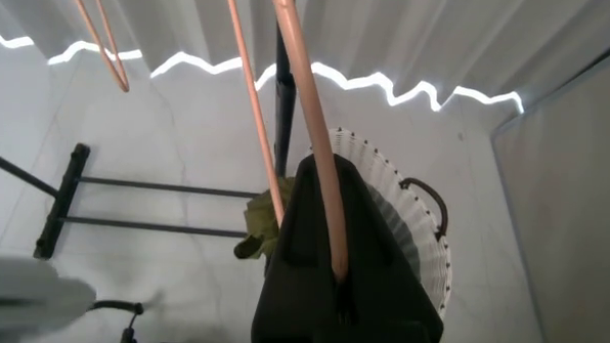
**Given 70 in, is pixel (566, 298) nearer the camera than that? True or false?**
true

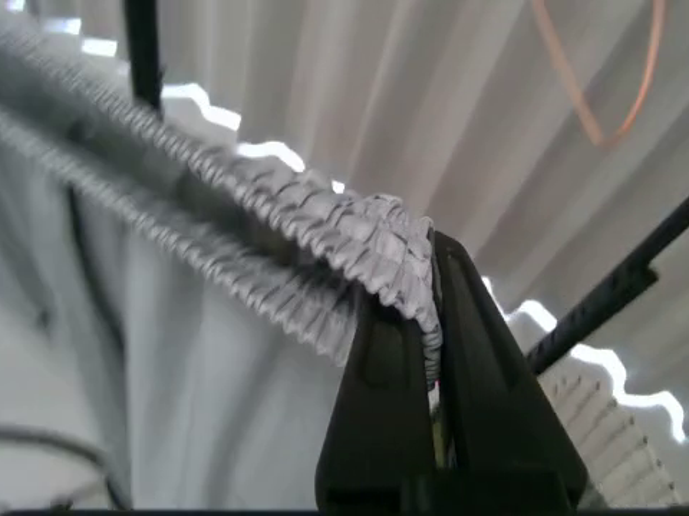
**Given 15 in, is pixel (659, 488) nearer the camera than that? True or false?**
false

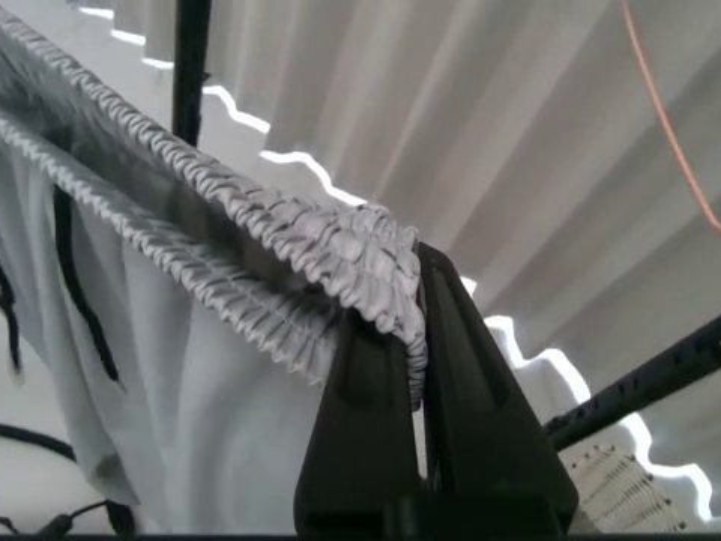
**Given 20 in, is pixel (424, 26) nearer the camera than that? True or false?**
false

